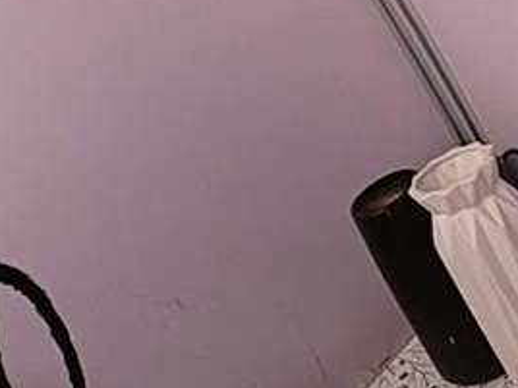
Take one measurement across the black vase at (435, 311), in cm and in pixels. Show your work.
True span ≈ 21.5 cm
Edges: (378, 181), (466, 382)
Apparent span = sqrt((466 - 378)^2 + (382 - 181)^2) = 219 px
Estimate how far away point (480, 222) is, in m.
0.46
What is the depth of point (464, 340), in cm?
60.8
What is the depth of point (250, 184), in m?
0.73
